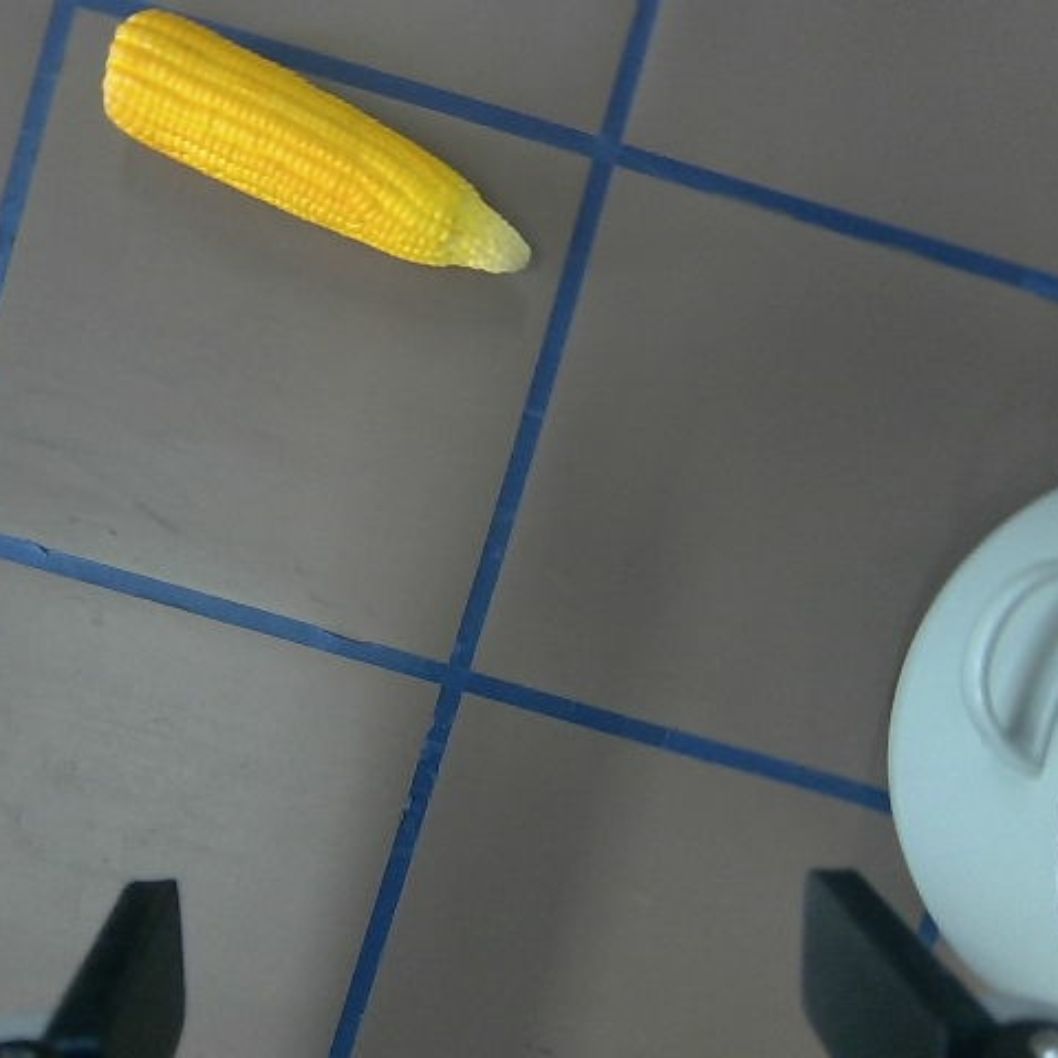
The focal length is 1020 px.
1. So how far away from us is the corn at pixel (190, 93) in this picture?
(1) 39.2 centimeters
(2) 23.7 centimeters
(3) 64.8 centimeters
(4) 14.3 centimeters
(1) 39.2 centimeters
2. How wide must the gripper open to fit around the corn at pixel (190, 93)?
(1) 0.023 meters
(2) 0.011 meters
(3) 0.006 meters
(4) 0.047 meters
(4) 0.047 meters
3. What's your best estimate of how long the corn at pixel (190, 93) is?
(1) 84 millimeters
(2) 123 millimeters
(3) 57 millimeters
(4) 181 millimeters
(4) 181 millimeters
